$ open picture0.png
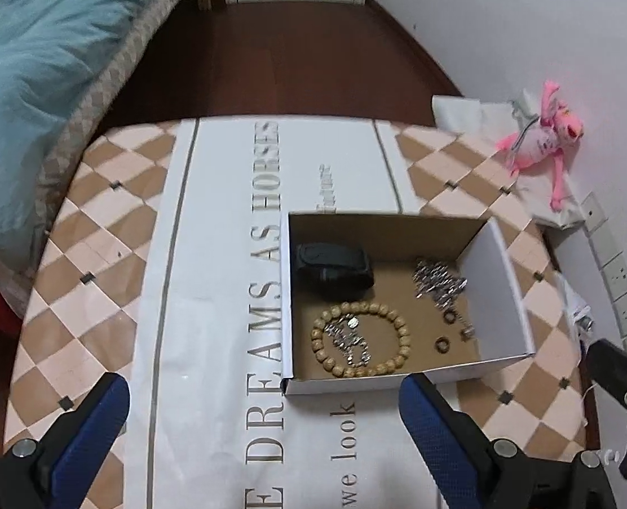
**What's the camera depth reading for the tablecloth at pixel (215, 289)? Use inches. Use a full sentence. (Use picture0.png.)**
Along the camera's viewing axis, the tablecloth at pixel (215, 289) is 11.3 inches out.

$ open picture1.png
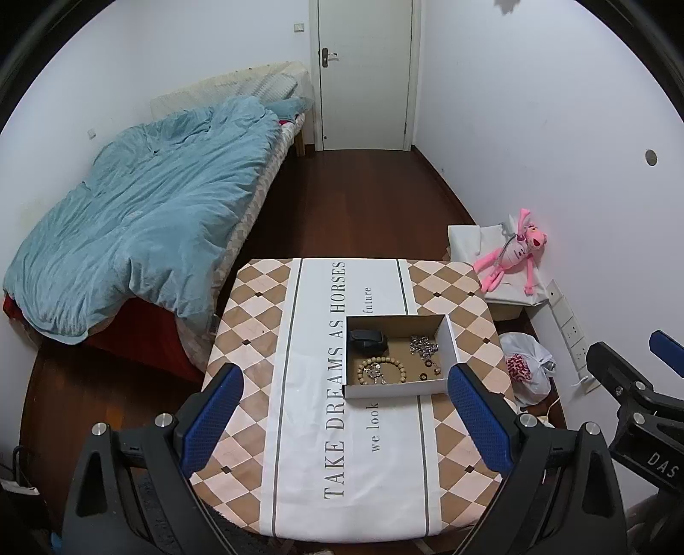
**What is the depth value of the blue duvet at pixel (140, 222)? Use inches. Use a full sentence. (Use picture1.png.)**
From the lens, the blue duvet at pixel (140, 222) is about 18.4 inches away.

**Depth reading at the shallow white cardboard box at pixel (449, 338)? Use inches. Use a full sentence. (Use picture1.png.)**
The distance from the camera to the shallow white cardboard box at pixel (449, 338) is 15.9 inches.

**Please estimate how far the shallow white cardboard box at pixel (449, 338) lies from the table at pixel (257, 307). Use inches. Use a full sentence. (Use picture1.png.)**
Going straight from the shallow white cardboard box at pixel (449, 338) to the table at pixel (257, 307) covers 14.9 inches.

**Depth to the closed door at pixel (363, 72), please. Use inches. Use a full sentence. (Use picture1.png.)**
The distance between the lens and the closed door at pixel (363, 72) is 66.6 inches.

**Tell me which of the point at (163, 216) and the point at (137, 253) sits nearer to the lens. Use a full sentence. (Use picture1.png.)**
In the depth comparison of the point at (163, 216) and the point at (137, 253), the closer one is the point at (137, 253).

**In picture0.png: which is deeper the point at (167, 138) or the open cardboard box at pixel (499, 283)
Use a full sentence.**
Seen from the camera, of the point at (167, 138) and the open cardboard box at pixel (499, 283) the further one is the point at (167, 138).

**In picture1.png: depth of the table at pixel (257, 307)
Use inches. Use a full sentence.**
The camera sees the table at pixel (257, 307) at a depth of 20.7 inches.

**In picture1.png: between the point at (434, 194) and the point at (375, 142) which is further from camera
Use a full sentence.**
Of the point at (434, 194) and the point at (375, 142), the one farther from the camera is the point at (375, 142).

